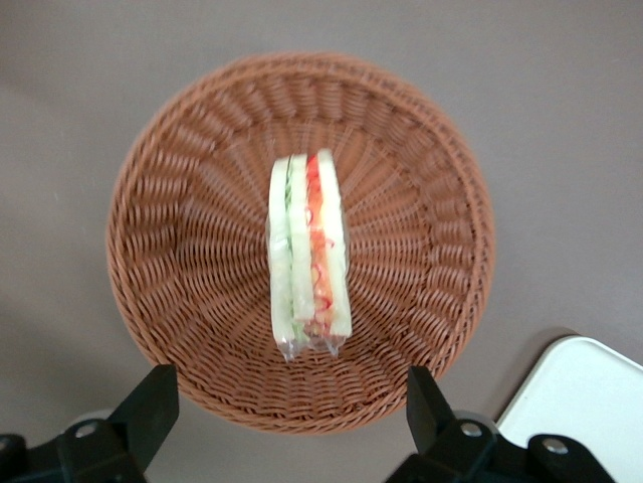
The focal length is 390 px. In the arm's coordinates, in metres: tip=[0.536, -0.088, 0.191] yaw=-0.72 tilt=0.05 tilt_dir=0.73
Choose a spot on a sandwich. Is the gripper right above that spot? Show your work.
Sandwich: pixel (305, 253)
Going straight down, the gripper lands at: (301, 326)
Error right in the image ≈ 0.003 m
Error up in the image ≈ 0.041 m
Image right, in the arm's axes = (cos(yaw), sin(yaw)) = (cos(-0.72), sin(-0.72)) = (0.752, -0.659)
Image up, in the arm's axes = (-sin(yaw), cos(yaw)) = (0.659, 0.752)
Move = error right × image right + error up × image up = 0.003 × (0.752, -0.659) + 0.041 × (0.659, 0.752) = (0.029, 0.029) m
Goal = tip + move = (0.536, -0.088) + (0.029, 0.029) = (0.565, -0.059) m
Distance to move = √(0.029² + 0.029²) = 0.041 m
Lined up (within 0.02 m)? 0.041 ≥ 0.02, so no
